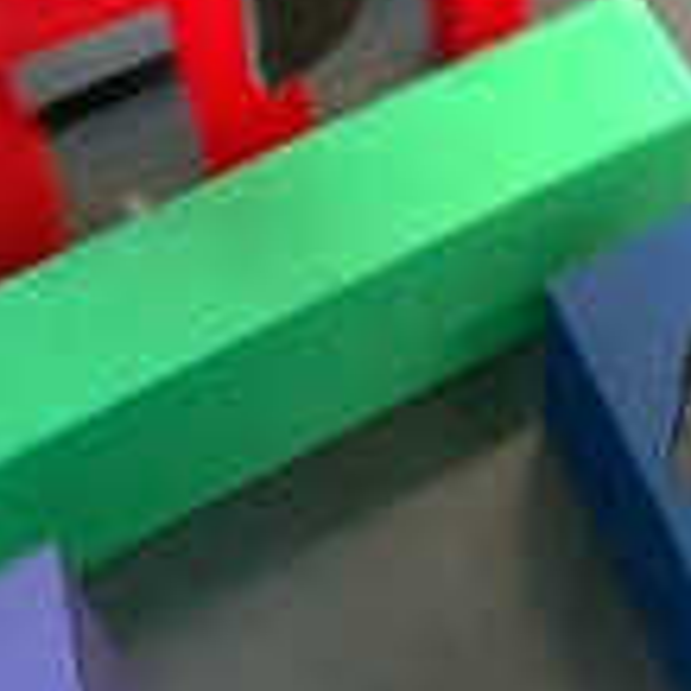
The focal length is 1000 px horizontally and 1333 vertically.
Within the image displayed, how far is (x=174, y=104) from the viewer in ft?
0.996

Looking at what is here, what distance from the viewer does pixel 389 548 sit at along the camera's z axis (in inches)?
8.73

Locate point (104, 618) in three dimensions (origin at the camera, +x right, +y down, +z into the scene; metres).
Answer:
(-0.053, 0.046, 0.225)

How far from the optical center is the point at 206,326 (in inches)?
8.32

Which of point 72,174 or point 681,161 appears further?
point 72,174

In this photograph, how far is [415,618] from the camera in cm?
21.2

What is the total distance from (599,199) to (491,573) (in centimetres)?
6.8

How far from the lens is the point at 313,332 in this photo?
0.215 m

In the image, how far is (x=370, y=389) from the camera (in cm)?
23.4

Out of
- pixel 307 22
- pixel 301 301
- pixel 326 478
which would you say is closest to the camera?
pixel 307 22

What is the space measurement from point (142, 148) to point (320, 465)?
10.3 centimetres

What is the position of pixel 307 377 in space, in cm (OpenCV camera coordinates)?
(-0.8, 0.5, 22.3)

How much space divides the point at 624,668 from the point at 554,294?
60 mm

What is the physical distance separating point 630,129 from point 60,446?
0.133 metres

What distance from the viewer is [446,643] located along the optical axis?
0.208 m

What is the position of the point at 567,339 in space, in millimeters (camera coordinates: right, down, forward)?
(45, -1, 200)

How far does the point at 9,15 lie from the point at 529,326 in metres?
0.131

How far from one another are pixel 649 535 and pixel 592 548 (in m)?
0.031

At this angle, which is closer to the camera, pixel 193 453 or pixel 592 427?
pixel 592 427

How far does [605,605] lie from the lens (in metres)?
0.207

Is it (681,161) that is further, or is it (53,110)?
(53,110)

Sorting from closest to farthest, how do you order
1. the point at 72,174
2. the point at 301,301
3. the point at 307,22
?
the point at 307,22 < the point at 301,301 < the point at 72,174

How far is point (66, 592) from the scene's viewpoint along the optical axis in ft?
0.497
